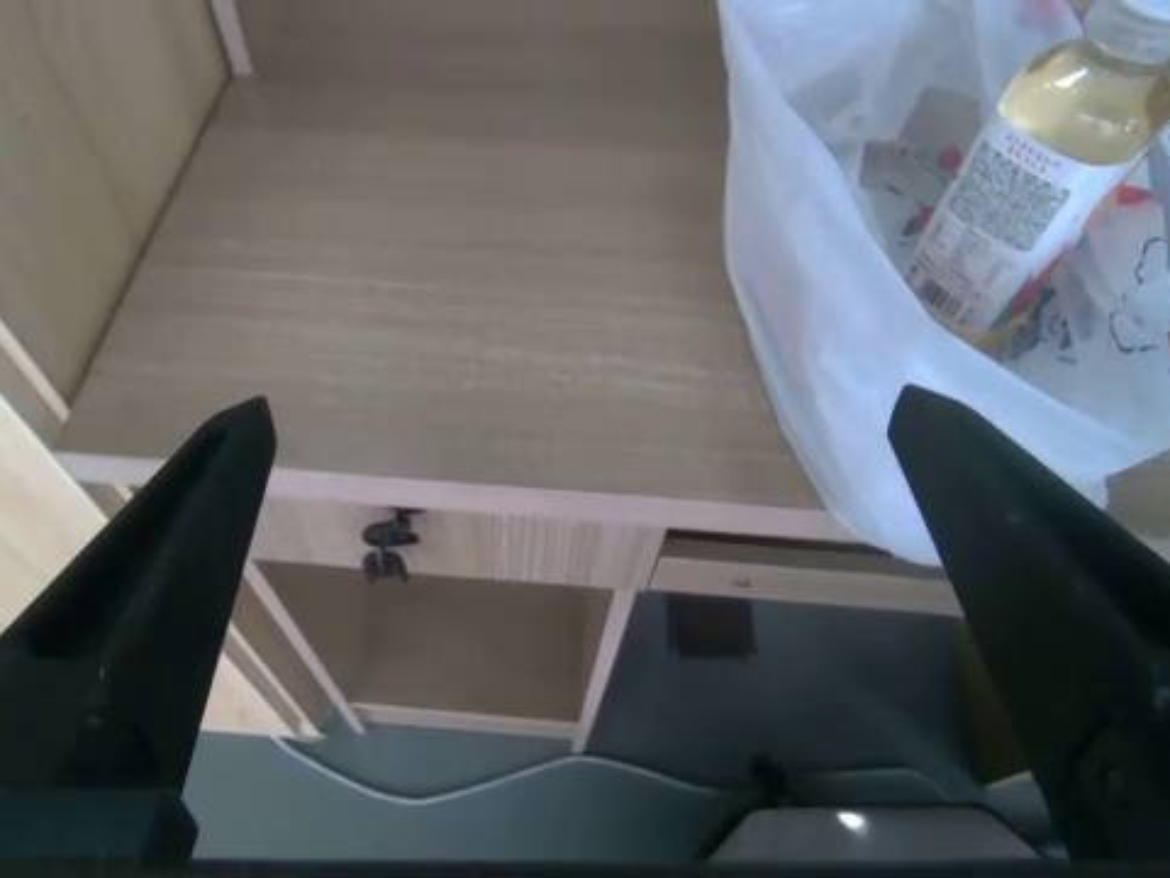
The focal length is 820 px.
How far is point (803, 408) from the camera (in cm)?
38.5
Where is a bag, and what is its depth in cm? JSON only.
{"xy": [871, 81], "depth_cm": 51.5}
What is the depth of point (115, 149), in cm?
46.0
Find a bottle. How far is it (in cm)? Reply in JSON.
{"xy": [1085, 108], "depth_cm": 34.3}
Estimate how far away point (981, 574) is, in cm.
11.0
